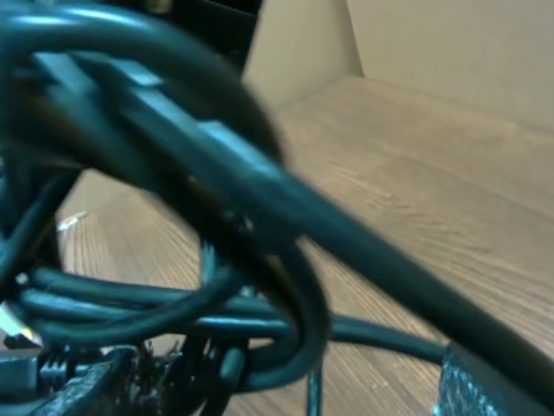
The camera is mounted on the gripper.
From the camera, how far is the surface at [433, 168] (millimeters)? Just the number. -> 724
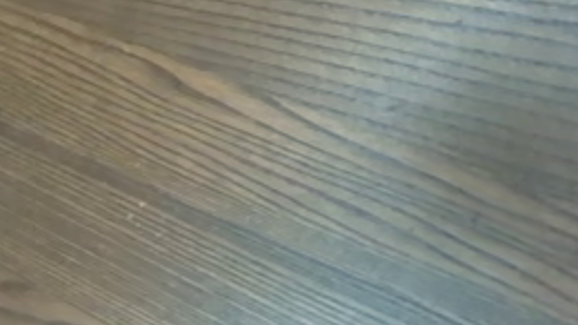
From the camera, how far is the surface at [501, 312] (millimeters)? Just the number. -> 354
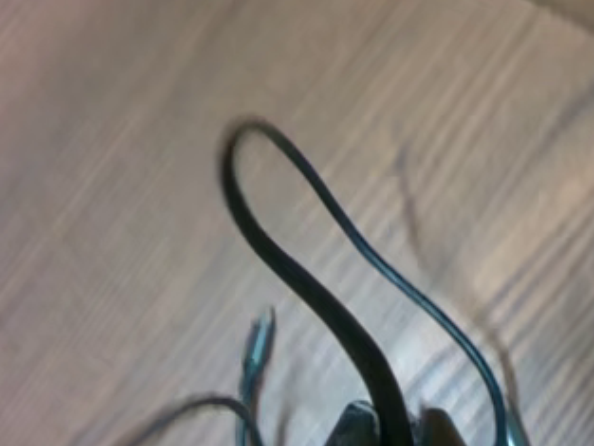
From the camera, how far is the surface at [556, 111] (millimeters)? Just the number. -> 297
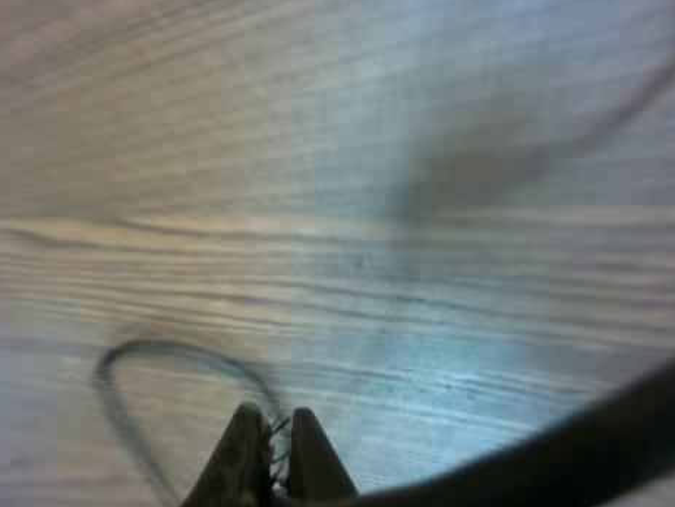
From the camera, how far is the surface at [252, 406] (millimeters)? Just the number. -> 235
